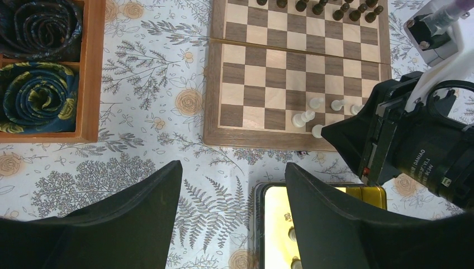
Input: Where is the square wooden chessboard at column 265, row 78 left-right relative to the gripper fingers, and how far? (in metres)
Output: Compared with the fingertips, the square wooden chessboard at column 265, row 78 sits off to the side by 0.041m right.
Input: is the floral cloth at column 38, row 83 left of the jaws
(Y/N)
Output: Y.
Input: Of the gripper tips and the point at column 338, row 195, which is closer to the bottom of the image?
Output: The point at column 338, row 195 is closer to the bottom edge than the gripper tips.
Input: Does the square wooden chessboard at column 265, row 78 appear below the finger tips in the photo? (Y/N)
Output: N.
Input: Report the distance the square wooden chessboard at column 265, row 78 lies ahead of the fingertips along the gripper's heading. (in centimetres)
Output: Depth-wise, along the approach, the square wooden chessboard at column 265, row 78 lies in front of the fingers by 20.3cm.
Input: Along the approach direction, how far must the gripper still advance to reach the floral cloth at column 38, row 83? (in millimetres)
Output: Along the gripper's pointing direction, the floral cloth at column 38, row 83 lies ahead of the fingertips by 149mm.
